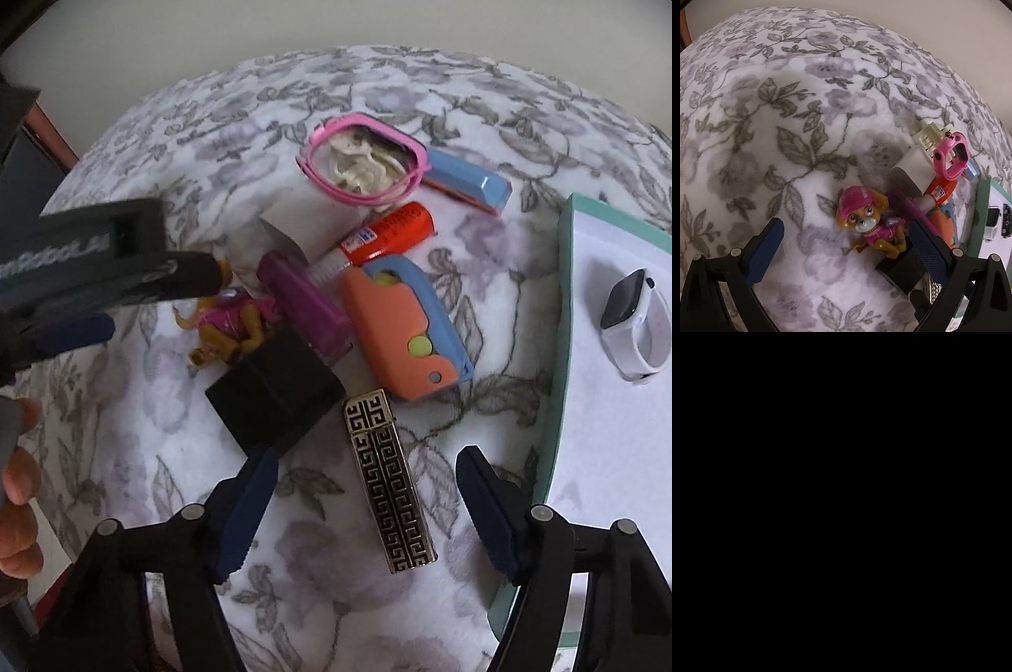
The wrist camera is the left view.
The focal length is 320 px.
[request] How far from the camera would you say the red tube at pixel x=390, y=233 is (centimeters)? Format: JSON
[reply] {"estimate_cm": 15.6}
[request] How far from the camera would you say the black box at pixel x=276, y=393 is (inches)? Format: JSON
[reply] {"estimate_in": 5.1}
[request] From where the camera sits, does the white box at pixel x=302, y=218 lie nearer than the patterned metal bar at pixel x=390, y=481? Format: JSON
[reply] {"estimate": false}
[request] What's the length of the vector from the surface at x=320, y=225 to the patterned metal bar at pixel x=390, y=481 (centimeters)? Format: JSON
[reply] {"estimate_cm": 13.0}
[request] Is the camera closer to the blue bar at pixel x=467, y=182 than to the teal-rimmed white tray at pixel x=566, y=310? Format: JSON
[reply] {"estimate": false}
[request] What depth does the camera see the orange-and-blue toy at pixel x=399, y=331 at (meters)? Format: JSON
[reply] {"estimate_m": 0.135}
